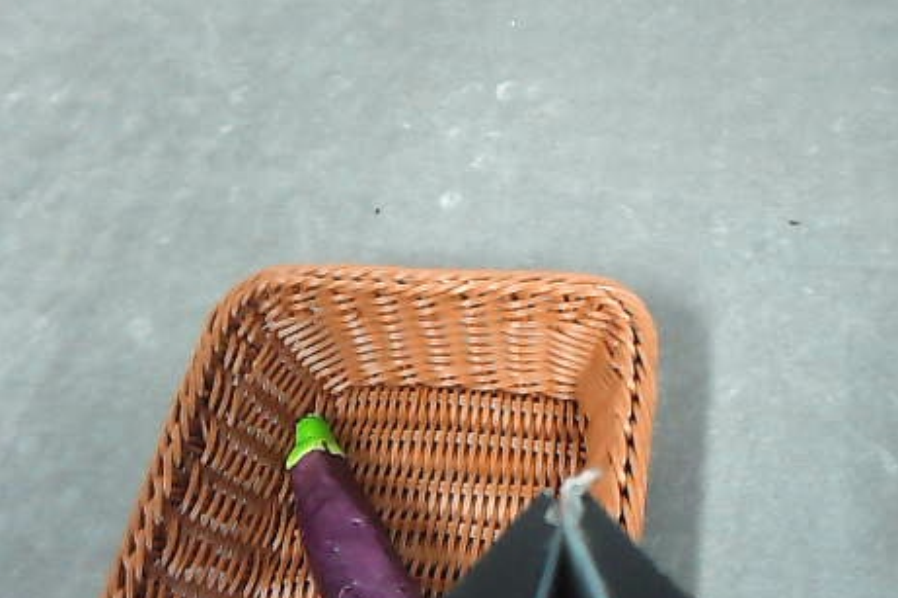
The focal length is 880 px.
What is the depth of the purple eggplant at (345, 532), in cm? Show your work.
Real size ≈ 2.9 cm
Endpoints: (307, 552), (377, 517)
Size in the image = √((377 − 307)² + (552 − 517)²) = 78 px
Depth = focal length × real size / size in the image = 880 × 2.9 / 78 = 32.7 cm
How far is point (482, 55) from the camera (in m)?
0.527
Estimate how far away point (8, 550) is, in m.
0.398
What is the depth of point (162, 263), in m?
0.472
